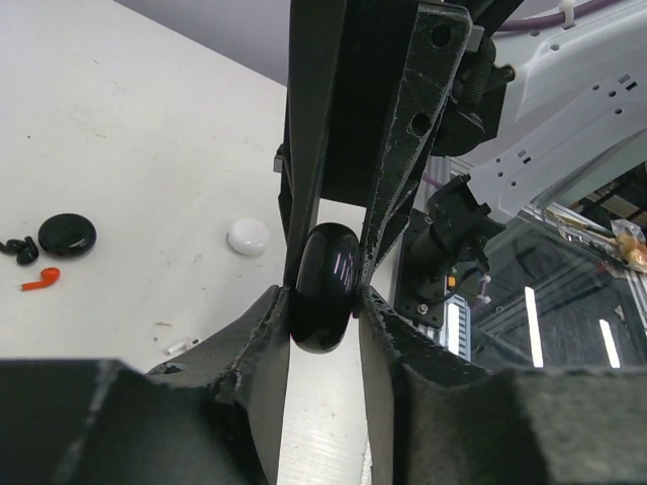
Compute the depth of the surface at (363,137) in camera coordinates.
About 19.2 centimetres

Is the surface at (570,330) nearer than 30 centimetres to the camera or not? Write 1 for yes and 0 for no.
0

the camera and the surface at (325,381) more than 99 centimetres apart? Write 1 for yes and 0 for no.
0

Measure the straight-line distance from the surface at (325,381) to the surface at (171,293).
About 18.5 centimetres

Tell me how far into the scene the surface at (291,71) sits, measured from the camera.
About 15.9 centimetres

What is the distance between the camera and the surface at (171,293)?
About 41.0 centimetres

